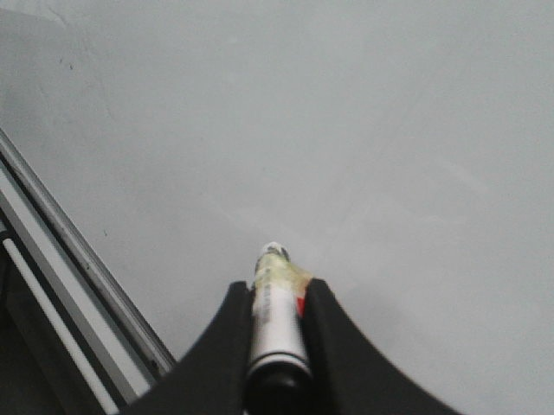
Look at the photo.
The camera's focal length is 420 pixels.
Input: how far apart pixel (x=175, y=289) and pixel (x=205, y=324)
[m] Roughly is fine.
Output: Roughly 0.04m
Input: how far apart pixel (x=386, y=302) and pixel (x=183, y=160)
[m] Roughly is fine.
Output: Roughly 0.16m
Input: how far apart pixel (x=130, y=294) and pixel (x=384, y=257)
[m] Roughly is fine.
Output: Roughly 0.22m
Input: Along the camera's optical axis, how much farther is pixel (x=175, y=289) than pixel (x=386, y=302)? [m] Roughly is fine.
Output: Roughly 0.09m
